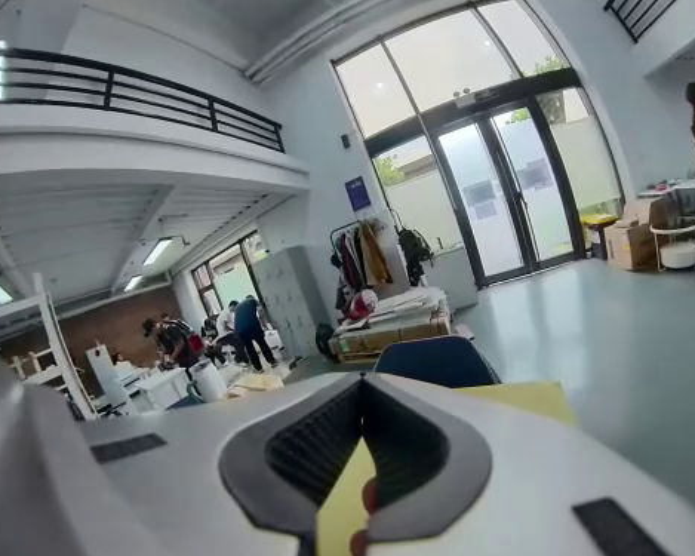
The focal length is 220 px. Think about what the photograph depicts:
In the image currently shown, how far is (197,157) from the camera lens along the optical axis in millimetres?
1856

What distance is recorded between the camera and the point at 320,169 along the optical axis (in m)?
3.304

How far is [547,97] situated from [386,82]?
8.063ft

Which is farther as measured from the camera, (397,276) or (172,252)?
(172,252)

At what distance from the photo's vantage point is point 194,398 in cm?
65.4

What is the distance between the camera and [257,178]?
8.318ft

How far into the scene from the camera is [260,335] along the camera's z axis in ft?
12.143

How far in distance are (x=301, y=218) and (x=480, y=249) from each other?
9.374 ft

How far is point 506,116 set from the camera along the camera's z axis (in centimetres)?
223.3

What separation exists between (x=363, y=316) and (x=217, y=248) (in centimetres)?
422.3

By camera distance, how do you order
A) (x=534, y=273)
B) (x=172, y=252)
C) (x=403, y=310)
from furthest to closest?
(x=172, y=252) > (x=534, y=273) > (x=403, y=310)

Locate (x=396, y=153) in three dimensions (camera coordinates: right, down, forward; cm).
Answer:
(71.8, -188.4, 304.3)

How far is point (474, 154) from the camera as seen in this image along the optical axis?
2.580 m

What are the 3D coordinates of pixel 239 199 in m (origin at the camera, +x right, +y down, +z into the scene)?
(-1.825, -1.292, 3.461)

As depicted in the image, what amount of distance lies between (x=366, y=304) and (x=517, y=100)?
3.490 metres

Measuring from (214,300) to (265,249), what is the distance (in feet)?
9.335

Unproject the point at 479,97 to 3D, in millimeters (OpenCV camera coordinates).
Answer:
(1803, -2533, 2264)

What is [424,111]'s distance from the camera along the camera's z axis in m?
2.668

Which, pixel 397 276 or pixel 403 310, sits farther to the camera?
pixel 397 276

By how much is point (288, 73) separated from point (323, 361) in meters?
4.900

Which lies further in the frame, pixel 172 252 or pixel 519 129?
pixel 172 252

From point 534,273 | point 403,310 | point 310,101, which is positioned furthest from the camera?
point 310,101

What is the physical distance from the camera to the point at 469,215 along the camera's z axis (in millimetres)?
2818
